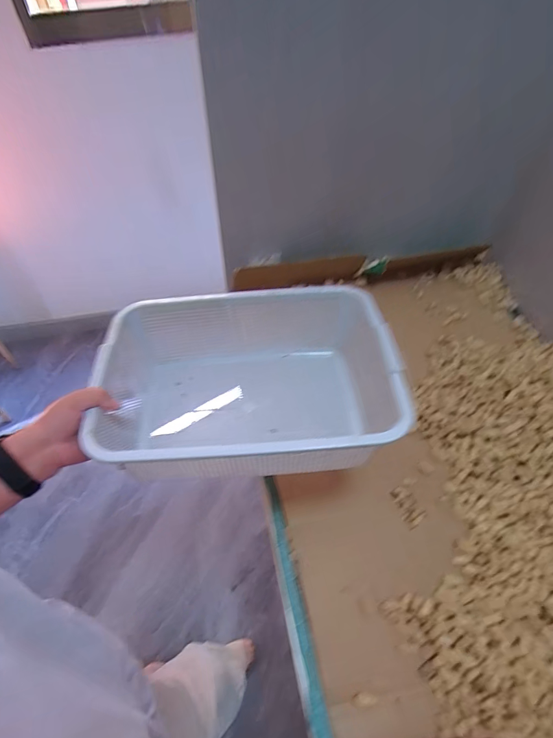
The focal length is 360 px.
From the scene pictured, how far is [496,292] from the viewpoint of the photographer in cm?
84.3

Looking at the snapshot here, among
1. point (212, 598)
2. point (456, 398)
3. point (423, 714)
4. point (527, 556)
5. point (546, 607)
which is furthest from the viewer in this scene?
point (212, 598)

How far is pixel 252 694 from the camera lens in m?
0.886

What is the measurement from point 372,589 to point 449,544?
0.446 feet

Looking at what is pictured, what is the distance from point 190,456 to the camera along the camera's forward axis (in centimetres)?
34.6

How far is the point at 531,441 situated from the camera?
0.560 metres

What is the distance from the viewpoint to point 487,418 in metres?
0.597

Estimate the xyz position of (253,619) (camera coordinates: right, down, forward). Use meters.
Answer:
(-0.072, 0.814, 1.014)

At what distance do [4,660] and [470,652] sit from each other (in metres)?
0.479

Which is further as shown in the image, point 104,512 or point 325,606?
point 104,512

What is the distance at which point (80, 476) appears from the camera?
50.83 inches

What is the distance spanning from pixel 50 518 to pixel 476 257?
4.973 ft

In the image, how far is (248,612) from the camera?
103.2 centimetres

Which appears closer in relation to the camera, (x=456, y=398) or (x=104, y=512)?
(x=456, y=398)

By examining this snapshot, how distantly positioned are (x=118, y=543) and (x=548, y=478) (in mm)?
1236

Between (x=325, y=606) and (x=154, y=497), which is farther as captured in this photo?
(x=154, y=497)

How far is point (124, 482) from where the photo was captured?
4.237 ft

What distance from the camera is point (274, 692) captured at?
88.5cm

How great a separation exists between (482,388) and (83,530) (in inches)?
51.09

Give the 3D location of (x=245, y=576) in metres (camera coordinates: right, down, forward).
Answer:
(-0.106, 0.723, 1.113)

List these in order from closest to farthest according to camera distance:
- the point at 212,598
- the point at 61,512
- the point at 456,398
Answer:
the point at 456,398 < the point at 212,598 < the point at 61,512

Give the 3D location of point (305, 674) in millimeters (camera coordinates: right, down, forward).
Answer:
(37, 393, 392)

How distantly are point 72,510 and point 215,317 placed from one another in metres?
1.126
